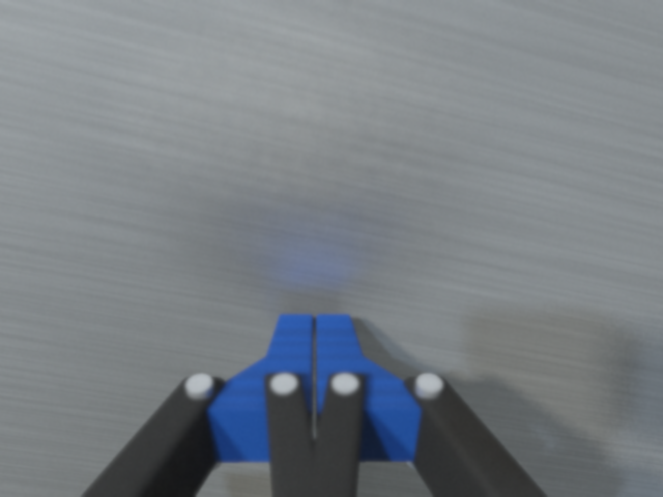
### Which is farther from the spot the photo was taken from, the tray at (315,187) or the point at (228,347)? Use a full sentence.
Comparing the tray at (315,187) with the point at (228,347), the object at greater depth is the point at (228,347).

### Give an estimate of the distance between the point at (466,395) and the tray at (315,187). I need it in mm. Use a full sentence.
Between the point at (466,395) and the tray at (315,187), the distance is 72 millimetres.

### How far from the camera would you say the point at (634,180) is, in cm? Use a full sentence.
The point at (634,180) lies at roughly 10.6 centimetres from the camera.

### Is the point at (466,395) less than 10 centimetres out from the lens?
No

